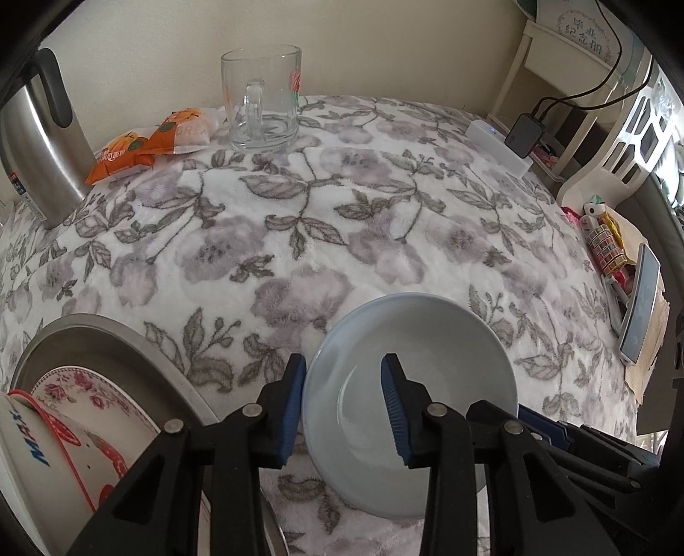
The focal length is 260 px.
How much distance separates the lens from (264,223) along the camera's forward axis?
0.203 meters

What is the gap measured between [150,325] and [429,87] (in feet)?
1.858

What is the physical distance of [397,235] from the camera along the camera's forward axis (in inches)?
8.37

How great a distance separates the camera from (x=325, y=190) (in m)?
0.222

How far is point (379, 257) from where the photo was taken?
202mm

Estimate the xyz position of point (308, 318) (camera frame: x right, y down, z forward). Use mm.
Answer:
(-22, 16, 175)

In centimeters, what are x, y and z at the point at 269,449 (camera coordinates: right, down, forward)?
(-2.1, 4.5, 6.4)

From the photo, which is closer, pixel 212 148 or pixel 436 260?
pixel 436 260

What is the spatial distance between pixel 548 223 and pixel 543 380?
22.6cm

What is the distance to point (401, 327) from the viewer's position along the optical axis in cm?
14.1

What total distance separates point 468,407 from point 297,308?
0.421 feet

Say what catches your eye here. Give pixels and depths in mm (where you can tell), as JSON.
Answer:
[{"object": "black adapter", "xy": [524, 135], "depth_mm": 256}, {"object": "floral plate", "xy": [86, 394]}]

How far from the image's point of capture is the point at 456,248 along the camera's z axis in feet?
0.703

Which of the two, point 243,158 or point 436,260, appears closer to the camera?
point 436,260

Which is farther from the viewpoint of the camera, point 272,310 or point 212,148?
point 212,148

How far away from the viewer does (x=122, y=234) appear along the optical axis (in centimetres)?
18.2

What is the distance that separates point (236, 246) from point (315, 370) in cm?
12.9

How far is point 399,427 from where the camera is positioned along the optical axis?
0.260 ft
